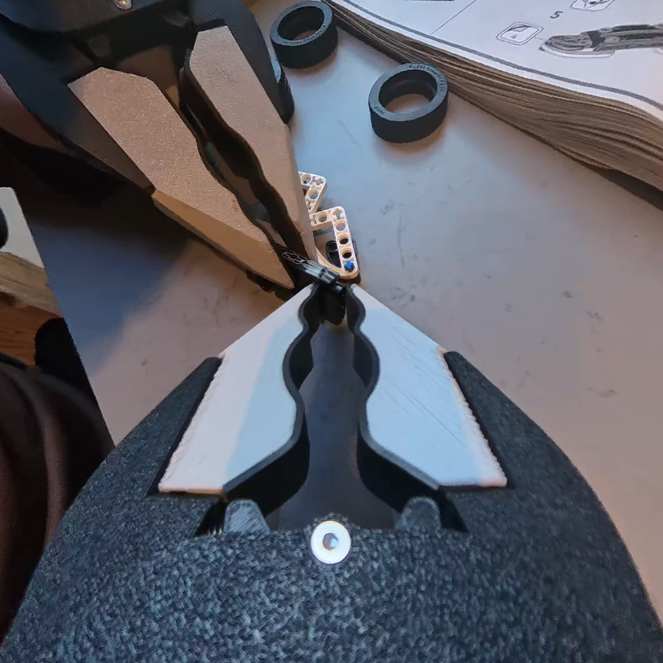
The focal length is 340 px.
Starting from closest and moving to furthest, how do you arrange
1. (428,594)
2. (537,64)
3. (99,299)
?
(428,594)
(537,64)
(99,299)

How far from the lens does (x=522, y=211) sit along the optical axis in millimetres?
163

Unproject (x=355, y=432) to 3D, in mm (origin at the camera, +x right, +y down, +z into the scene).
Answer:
(11, 44, 151)

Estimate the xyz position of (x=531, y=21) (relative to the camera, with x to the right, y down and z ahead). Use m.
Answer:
(0.101, -0.156, 0.167)

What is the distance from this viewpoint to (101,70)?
0.12 m

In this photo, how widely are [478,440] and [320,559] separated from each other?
41 mm

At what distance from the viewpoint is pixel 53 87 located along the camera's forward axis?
0.11 meters

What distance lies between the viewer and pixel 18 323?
75.1cm

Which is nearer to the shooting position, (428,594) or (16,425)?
(428,594)

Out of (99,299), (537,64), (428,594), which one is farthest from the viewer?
(99,299)

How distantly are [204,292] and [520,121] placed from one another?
0.617ft

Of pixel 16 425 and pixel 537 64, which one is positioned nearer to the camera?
pixel 537 64

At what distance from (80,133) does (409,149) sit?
15.1 centimetres

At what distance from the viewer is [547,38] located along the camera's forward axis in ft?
0.52

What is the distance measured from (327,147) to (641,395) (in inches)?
7.60

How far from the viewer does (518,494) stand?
6.3 centimetres

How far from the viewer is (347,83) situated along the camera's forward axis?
0.695 feet

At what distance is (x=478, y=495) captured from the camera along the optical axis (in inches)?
2.48

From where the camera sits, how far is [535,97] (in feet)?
0.51

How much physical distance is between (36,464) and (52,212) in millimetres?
165

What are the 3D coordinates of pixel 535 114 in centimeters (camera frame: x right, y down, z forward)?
(9.9, -10.5, 16.2)

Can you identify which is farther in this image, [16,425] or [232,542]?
[16,425]

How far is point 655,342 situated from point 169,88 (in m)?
0.23
